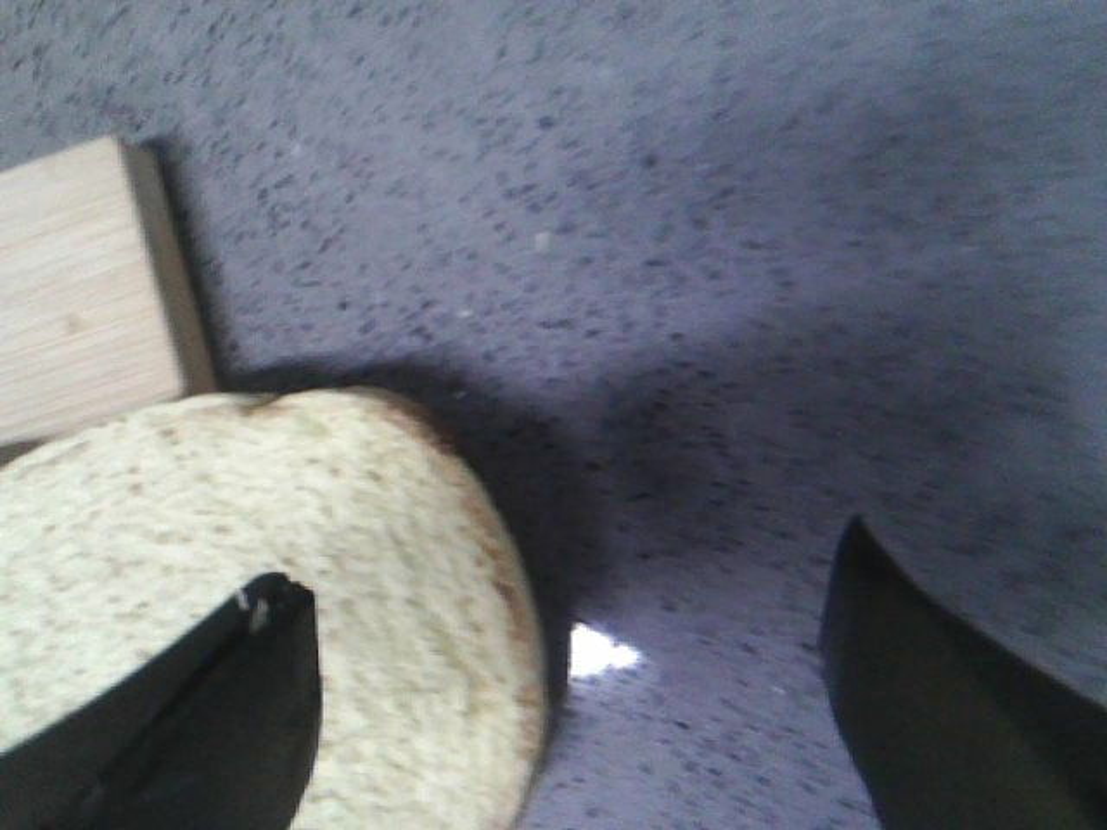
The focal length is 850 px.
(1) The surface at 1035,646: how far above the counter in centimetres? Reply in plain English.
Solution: It's 0.0 cm up.
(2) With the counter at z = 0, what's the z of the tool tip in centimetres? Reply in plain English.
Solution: The drop is 8.7 cm.
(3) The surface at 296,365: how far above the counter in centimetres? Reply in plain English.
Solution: It's 0.0 cm up.
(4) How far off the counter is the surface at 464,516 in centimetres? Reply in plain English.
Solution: It's 3.0 cm up.
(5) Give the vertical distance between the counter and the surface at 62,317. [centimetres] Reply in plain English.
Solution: Its height is 1.6 cm.
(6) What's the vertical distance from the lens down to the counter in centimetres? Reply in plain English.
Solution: The camera is at 20.5 cm.
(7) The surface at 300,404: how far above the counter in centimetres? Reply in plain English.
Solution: It's 3.1 cm up.
